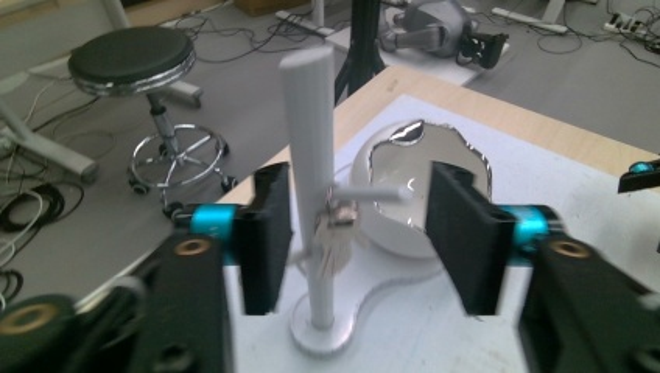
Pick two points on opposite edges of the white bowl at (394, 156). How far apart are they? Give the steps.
Real size ≈ 13.7 cm
Opposite edges: (366, 235), (460, 136)
Apparent size = sqrt((460 - 366)^2 + (235 - 136)^2) = 137 px
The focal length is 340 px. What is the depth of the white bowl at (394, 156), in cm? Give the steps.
Distance = focal length * real size / apparent size = 340 * 13.7 / 137 = 34.0 cm
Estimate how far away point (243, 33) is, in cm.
212.4
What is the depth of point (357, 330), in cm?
30.3
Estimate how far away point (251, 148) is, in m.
1.38
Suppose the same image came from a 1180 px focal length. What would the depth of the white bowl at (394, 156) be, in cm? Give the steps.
Distance = focal length * real size / apparent size = 1180 * 13.7 / 137 = 118.0 cm
